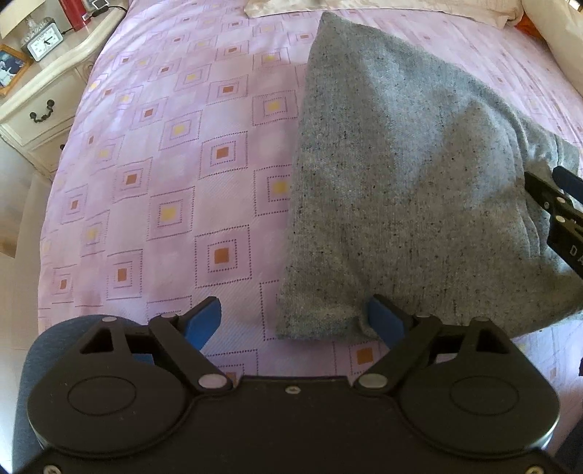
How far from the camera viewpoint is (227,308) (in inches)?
6.17

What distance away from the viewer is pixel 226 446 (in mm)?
40

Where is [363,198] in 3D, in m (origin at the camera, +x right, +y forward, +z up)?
(0.036, 0.142, 0.022)

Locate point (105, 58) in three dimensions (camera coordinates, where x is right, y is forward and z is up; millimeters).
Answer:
(-303, 282, 287)

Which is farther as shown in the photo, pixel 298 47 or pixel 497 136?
pixel 298 47

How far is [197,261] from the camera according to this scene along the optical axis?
0.166 m

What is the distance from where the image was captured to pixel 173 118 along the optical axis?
21.2 cm

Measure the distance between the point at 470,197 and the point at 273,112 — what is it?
162mm

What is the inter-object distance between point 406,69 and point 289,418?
0.213 meters

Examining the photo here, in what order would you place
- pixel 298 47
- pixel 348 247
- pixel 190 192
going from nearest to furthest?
pixel 348 247 < pixel 190 192 < pixel 298 47

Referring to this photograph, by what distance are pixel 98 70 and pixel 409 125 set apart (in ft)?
1.400

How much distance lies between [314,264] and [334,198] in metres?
0.037

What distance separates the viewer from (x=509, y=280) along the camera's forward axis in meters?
0.127

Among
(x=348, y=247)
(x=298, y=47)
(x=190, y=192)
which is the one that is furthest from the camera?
(x=298, y=47)

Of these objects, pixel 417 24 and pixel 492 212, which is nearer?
pixel 492 212

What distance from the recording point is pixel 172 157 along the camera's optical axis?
0.641 ft

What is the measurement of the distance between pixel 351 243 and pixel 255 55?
9.23 inches

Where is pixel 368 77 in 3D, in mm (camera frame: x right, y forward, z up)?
(49, 155, 108)

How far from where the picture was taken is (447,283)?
132mm

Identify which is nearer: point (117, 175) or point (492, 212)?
point (492, 212)

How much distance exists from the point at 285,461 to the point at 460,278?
0.134m

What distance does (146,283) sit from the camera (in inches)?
6.41

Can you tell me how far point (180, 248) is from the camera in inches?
6.67
